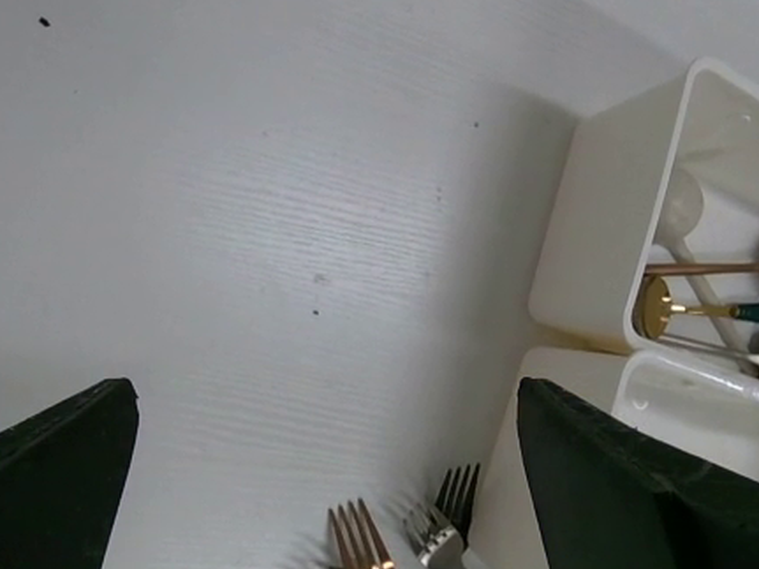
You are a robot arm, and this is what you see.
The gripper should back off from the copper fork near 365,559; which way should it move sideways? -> left
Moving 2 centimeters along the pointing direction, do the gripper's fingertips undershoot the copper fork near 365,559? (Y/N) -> Y
